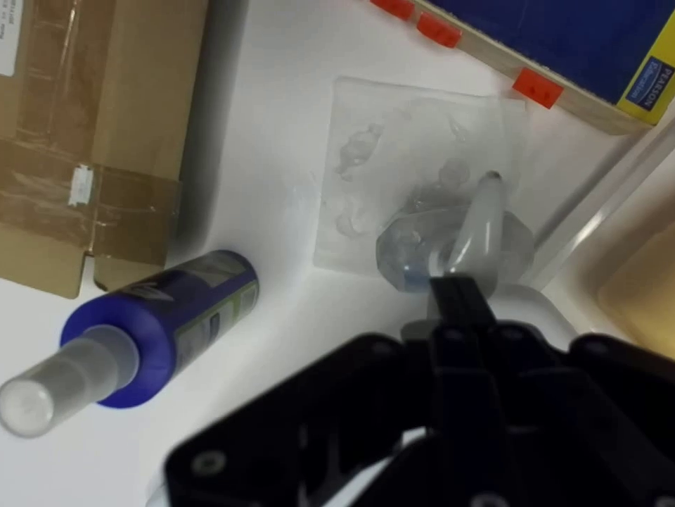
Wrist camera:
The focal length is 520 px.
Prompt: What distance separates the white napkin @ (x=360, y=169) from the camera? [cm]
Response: 33.2 cm

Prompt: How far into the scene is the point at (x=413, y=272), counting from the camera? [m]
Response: 0.212 m

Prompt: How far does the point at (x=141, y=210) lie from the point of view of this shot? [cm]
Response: 30.2 cm

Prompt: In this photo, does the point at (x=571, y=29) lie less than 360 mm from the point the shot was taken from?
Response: yes

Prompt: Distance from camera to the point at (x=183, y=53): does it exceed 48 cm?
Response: no

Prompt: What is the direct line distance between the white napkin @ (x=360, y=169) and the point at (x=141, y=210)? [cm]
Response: 13.4 cm

